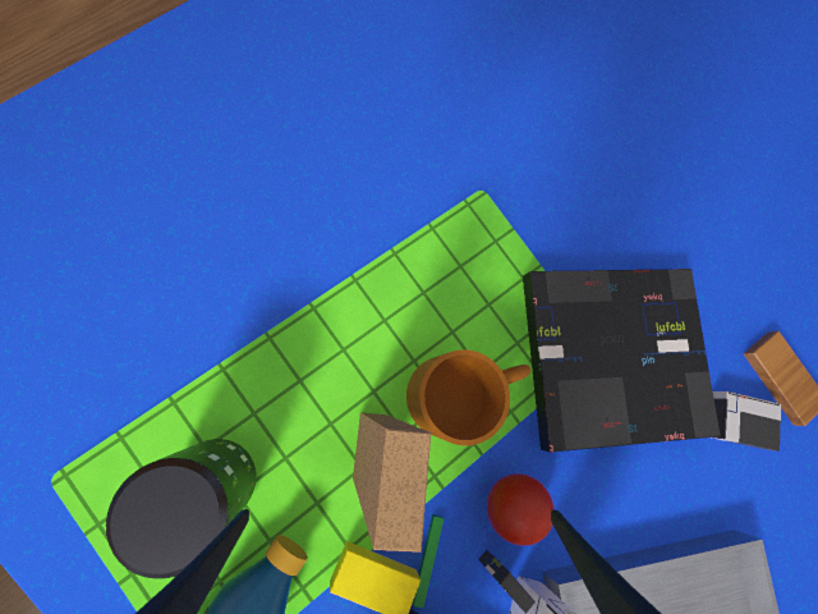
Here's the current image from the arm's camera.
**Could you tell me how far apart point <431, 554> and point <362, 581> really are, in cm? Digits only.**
6.5

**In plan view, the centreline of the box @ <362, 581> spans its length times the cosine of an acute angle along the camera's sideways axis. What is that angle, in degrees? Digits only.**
23

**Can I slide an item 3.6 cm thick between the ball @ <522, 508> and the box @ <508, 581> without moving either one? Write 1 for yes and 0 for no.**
0

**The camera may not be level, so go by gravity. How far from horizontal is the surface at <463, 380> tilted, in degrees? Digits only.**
0

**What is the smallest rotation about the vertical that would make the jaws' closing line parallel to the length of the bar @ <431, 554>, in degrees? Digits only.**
75

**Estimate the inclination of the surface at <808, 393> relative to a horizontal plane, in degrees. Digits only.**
0

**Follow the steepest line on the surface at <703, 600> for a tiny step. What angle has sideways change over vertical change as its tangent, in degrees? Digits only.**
90

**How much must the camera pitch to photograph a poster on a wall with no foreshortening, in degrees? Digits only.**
76

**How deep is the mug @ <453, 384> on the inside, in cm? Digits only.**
5.4

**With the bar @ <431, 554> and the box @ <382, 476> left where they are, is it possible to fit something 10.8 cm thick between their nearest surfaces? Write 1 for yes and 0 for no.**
0

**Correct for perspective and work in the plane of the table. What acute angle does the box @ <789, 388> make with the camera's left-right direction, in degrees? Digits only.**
56

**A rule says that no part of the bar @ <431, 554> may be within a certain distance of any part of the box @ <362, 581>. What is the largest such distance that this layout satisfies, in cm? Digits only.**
0.4

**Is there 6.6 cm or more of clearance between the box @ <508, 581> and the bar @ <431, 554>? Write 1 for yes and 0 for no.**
0

